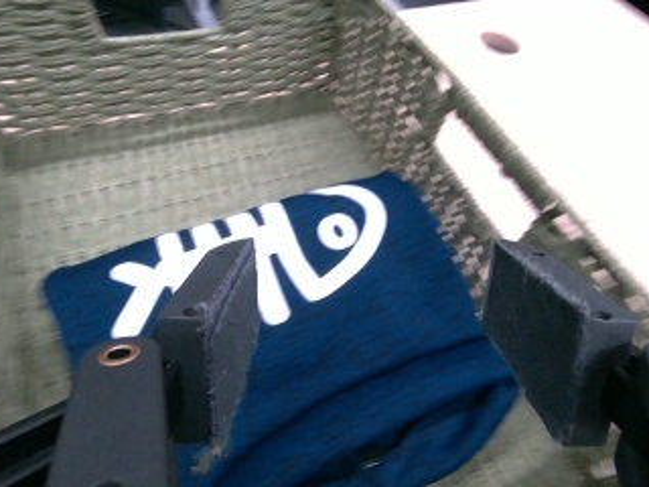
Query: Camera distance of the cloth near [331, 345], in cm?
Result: 22.1 cm
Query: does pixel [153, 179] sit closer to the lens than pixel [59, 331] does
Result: No
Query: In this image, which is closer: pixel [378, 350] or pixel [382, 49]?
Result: Pixel [378, 350]
